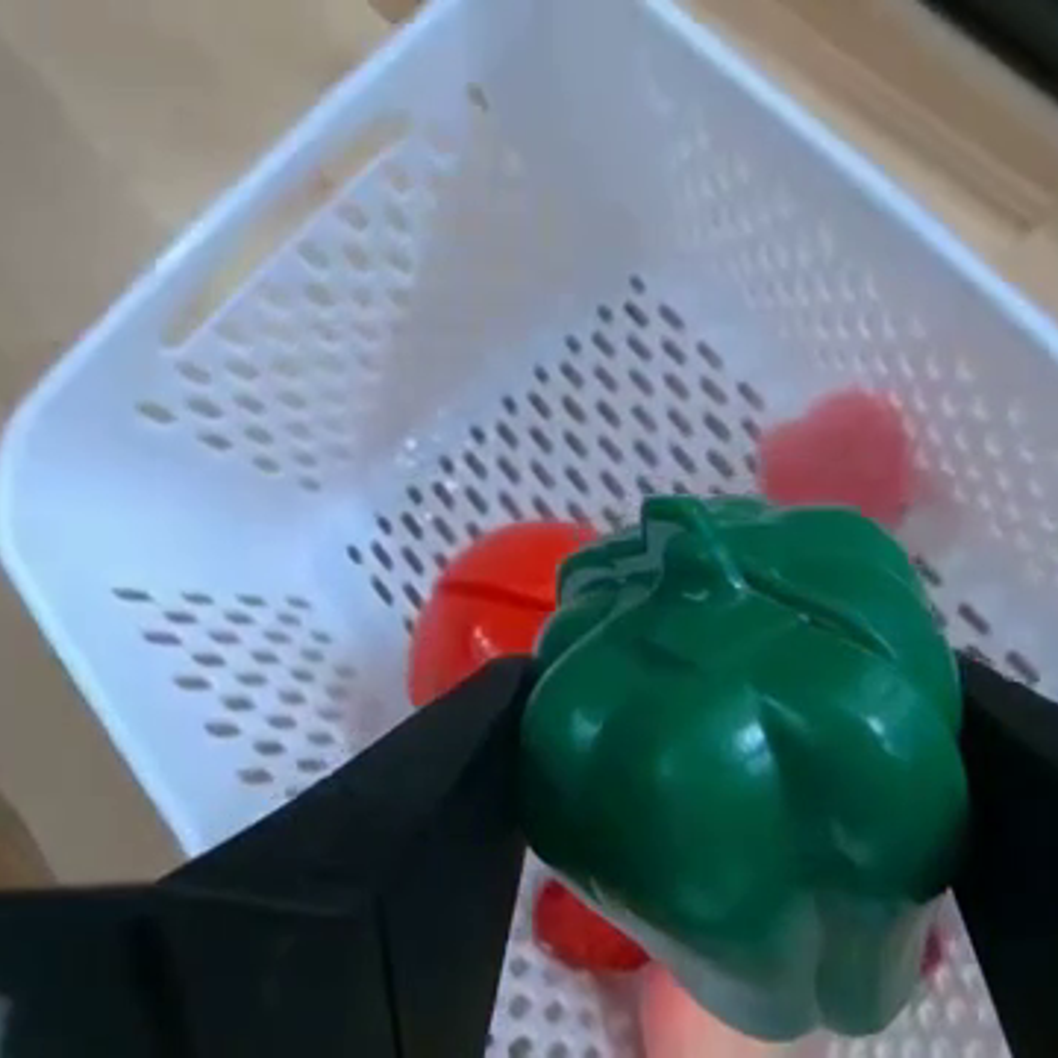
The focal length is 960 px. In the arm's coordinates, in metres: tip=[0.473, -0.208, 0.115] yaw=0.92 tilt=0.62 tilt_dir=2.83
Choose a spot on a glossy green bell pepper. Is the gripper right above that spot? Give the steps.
Glossy green bell pepper: pixel (745, 750)
Where the gripper would land: (739, 691)
Gap right in the picture ≈ 0.005 m
Gap up in the picture ≈ -0.006 m
Picture right, in the arm's axes = (cos(yaw), sin(yaw)) = (cos(0.92), sin(0.92)) = (0.606, 0.796)
Picture up, in the arm's axes = (-sin(yaw), cos(yaw)) = (-0.796, 0.606)
Move = gap right × picture right + gap up × picture up = 0.005 × (0.606, 0.796) + (-0.006) × (-0.796, 0.606) = (0.008, 0.000) m
Goal = tip + move = (0.473, -0.208) + (0.008, 0.000) = (0.481, -0.208) m
Distance to move = √(0.008² + 0.000²) = 0.008 m
Lined up (within 0.02 m)? 0.008 < 0.02, so yes
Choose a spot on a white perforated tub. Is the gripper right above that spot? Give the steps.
White perforated tub: pixel (274, 398)
Where the gripper would land: (739, 691)
Gap right in the picture ≈ -0.109 m
Gap up in the picture ≈ 0.067 m
Picture right, in the arm's axes = (cos(yaw), sin(yaw)) = (cos(0.92), sin(0.92)) = (0.606, 0.796)
Picture up, in the arm's axes = (-sin(yaw), cos(yaw)) = (-0.796, 0.606)
Move = gap right × picture right + gap up × picture up = -0.109 × (0.606, 0.796) + 0.067 × (-0.796, 0.606) = (-0.119, -0.046) m
Goal = tip + move = (0.473, -0.208) + (-0.119, -0.046) = (0.354, -0.254) m
Distance to move = √((-0.119)² + (-0.046)²) = 0.128 m
Lined up (within 0.02 m)? 0.128 ≥ 0.02, so no
